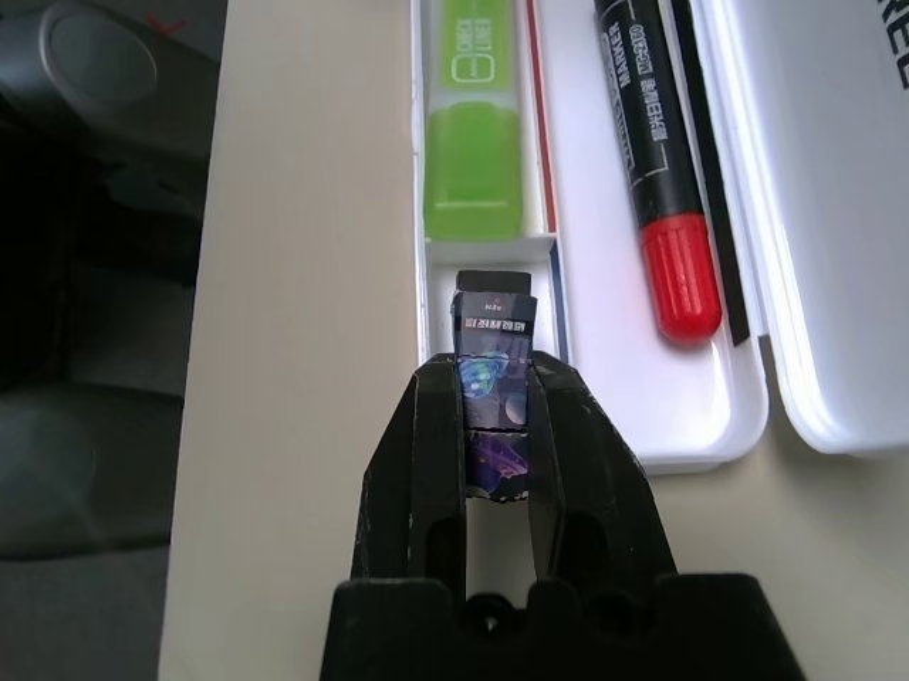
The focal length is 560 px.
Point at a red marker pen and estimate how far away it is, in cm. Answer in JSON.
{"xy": [635, 53], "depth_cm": 16.6}
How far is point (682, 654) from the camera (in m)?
0.06
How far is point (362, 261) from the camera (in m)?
0.17
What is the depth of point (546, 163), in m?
0.17
